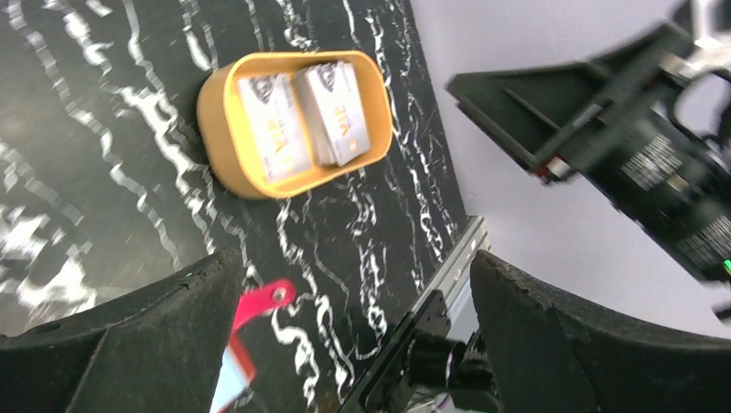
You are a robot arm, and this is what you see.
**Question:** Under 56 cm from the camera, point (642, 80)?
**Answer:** yes

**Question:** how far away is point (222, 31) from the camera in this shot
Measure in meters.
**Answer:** Point (222, 31) appears at a camera distance of 0.299 m.

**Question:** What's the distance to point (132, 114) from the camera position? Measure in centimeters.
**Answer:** Point (132, 114) lies at roughly 24.5 cm from the camera.

